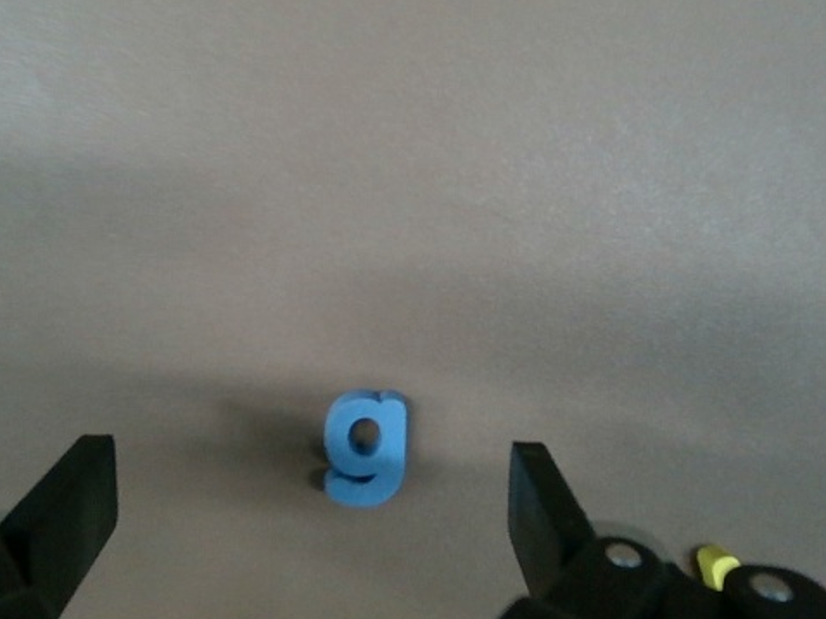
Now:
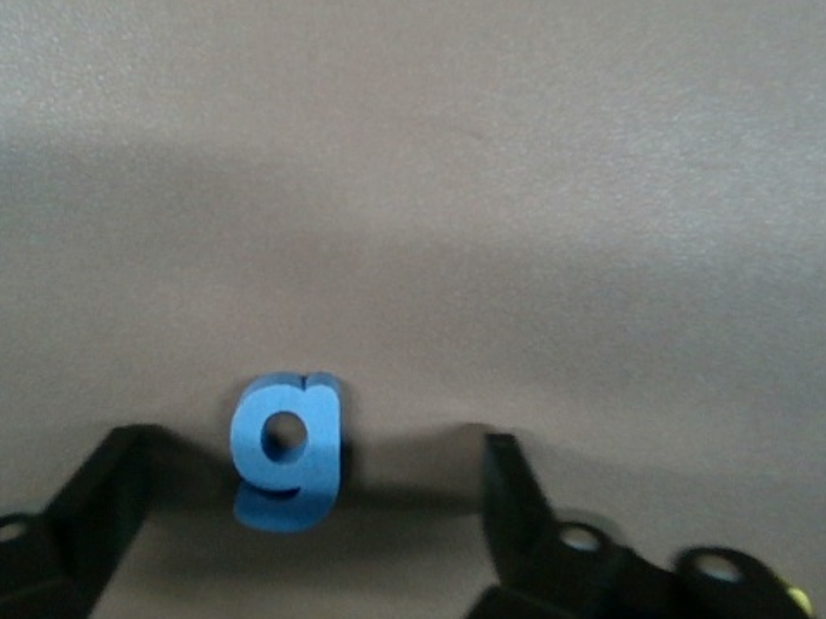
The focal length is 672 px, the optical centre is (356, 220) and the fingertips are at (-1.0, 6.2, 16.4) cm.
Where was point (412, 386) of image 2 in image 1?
[457, 401]
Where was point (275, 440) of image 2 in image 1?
[359, 438]
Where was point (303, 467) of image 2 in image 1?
[378, 459]
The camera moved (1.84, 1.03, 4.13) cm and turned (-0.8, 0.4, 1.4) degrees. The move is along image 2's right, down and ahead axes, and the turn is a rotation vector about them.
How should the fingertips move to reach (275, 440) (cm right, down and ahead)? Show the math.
Same point in image 1: (359, 438)
Lens distortion: small
Corrected for the turn = (359, 438) rotated by (0.8, -0.4, -1.4) degrees = (359, 428)
Parallax in x = 359 - 275 = 84 px
Pixels from centre = 359 - 356 = 3 px
Depth = (focal length * move right - pixels from centre * move ahead) / parallax = (672 * 1.84 - 3 * 4.13) / 84 = (1236.48 - 12.39) / 84 = 1224.09 / 84 = 14.6 cm
Right of the camera = (x - centre x) * depth / focal length = (275 - 356) * 14.6 / 672 = -1.8 cm
Down from the camera = (y - centre y) * depth / focal length = (440 - 220) * 14.6 / 672 = 4.8 cm
From the fingertips = (right, down, depth) - fingertips = (-1.8, 4.8, 14.6) - (-1.0, 6.2, 16.4) = (-0.8, -1.4, -1.8) cm
Between the fingers? maybe
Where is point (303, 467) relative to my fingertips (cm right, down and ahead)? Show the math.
Same point in image 1: (378, 459)
Lens distortion: small
Corrected for the turn = (378, 459) rotated by (0.8, -0.4, -1.4) degrees = (379, 448)
Parallax in x = 379 - 303 = 76 px
Pixels from centre = 379 - 356 = 23 px
Depth = (focal length * move right - pixels from centre * move ahead) / parallax = (672 * 1.84 - 23 * 4.13) / 76 = (1236.48 - 94.99) / 76 = 1141.49 / 76 = 15.0 cm
Right of the camera = (x - centre x) * depth / focal length = (303 - 356) * 15.0 / 672 = -1.2 cm
Down from the camera = (y - centre y) * depth / focal length = (467 - 220) * 15.0 / 672 = 5.5 cm
From the fingertips = (right, down, depth) - fingertips = (-1.2, 5.5, 15.0) - (-1.0, 6.2, 16.4) = (-0.2, -0.7, -1.4) cm
Between the fingers? yes
